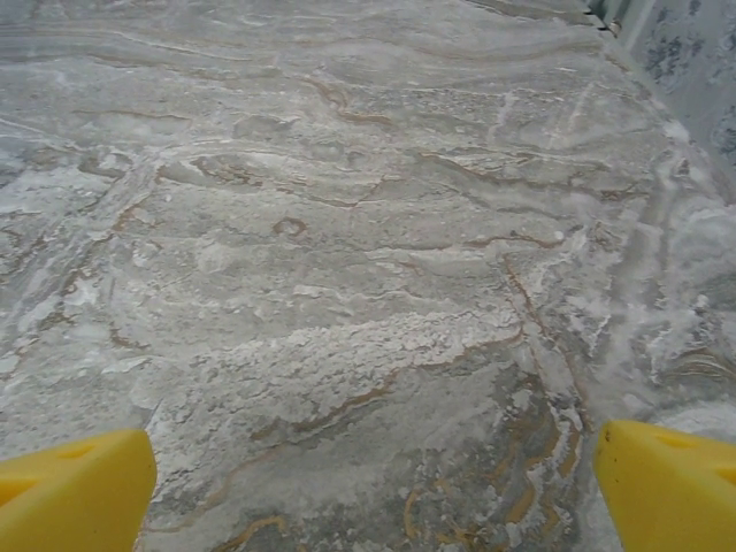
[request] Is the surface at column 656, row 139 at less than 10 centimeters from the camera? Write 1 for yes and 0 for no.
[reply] 0
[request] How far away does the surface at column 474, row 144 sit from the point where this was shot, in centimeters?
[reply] 24.6 centimeters.
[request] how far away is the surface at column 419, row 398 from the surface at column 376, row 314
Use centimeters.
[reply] 3.7 centimeters.
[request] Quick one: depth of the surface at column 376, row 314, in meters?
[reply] 0.178 meters.
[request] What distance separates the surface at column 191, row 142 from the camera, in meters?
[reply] 0.237 meters.
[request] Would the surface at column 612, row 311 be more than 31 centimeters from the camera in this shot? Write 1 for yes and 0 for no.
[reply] 0
